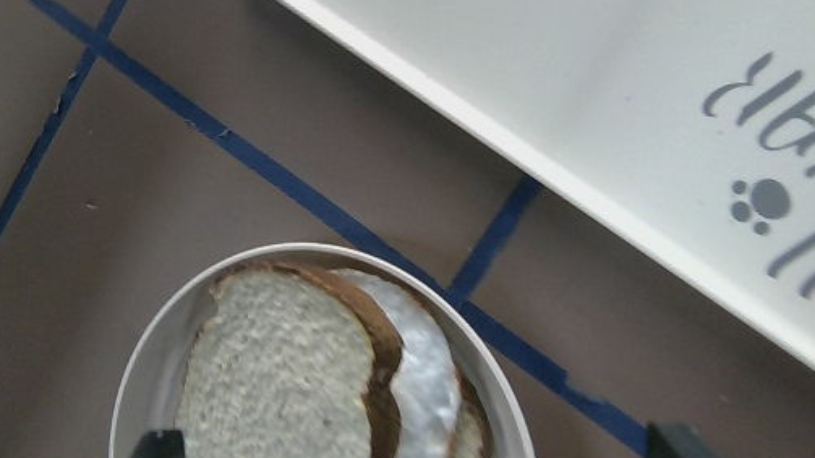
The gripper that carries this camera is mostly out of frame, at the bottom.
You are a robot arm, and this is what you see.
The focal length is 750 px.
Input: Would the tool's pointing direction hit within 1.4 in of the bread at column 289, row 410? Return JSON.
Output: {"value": false}
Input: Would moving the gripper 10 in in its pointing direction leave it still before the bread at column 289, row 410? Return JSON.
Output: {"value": false}
